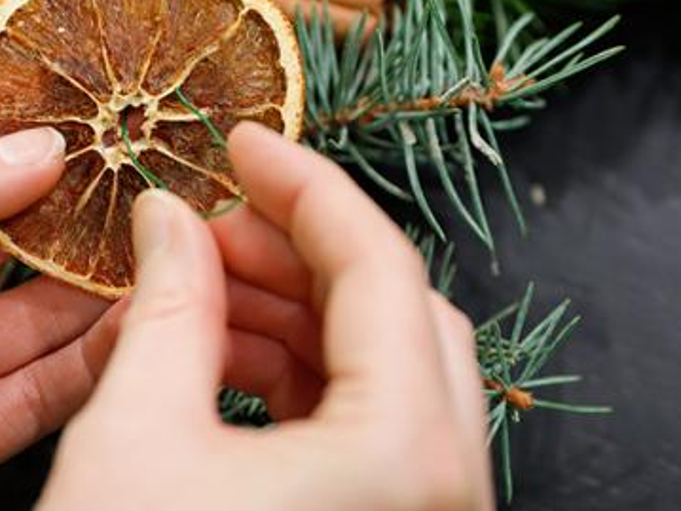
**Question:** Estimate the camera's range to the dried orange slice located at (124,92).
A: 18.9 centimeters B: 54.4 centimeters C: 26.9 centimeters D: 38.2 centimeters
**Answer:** C

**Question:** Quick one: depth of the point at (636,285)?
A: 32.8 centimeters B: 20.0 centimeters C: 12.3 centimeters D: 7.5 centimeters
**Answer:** A

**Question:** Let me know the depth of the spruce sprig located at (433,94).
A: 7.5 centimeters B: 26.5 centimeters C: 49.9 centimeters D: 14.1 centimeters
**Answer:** B

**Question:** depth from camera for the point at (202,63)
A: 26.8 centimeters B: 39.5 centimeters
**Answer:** A

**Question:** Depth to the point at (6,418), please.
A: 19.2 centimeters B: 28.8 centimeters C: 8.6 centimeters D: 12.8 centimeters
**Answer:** B

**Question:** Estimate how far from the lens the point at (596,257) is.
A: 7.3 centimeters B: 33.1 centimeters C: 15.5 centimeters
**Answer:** B

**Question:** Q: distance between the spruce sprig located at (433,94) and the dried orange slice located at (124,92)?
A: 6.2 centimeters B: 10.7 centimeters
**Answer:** A

